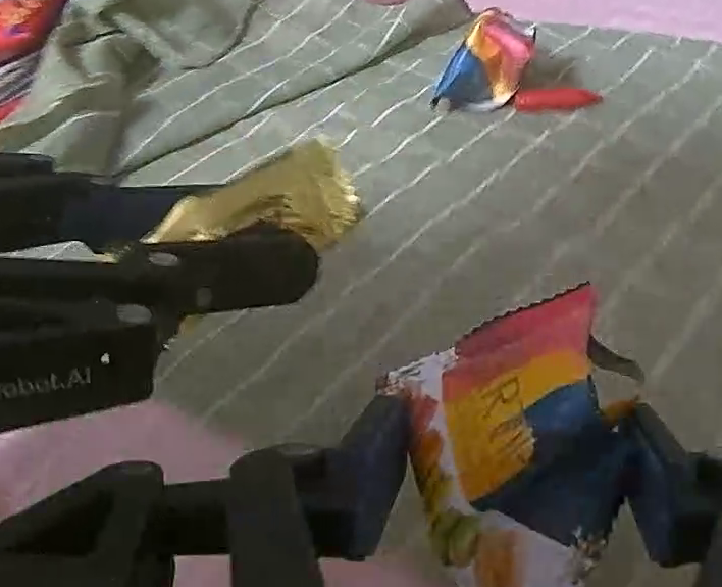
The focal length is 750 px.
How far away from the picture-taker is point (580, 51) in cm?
42.2

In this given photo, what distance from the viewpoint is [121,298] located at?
155 millimetres

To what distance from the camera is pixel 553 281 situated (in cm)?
27.1

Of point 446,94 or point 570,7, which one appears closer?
point 446,94

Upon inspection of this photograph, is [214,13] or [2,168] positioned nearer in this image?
[2,168]

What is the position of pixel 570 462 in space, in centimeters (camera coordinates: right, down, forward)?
(3.3, 2.7, 11.7)

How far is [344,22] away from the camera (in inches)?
19.41

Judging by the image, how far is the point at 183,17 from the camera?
47.2cm

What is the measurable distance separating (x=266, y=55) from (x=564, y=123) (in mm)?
213

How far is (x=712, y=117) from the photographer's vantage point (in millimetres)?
339

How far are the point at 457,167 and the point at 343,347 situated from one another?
0.118 metres

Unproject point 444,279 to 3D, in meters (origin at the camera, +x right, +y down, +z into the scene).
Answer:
(0.031, -0.005, 0.286)

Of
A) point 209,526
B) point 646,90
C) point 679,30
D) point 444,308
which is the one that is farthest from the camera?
point 679,30

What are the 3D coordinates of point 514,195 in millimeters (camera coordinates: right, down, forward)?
(65, -42, 319)

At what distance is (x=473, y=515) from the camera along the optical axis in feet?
0.392

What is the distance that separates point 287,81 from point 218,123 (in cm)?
5.0

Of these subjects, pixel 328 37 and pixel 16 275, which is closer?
pixel 16 275

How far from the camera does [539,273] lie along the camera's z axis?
0.277 m

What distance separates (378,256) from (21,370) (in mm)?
193

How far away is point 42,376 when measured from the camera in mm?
132

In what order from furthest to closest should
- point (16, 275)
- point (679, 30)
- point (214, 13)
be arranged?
1. point (214, 13)
2. point (679, 30)
3. point (16, 275)

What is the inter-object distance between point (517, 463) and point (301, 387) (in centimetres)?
14.8

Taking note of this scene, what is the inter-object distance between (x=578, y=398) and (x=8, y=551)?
88mm
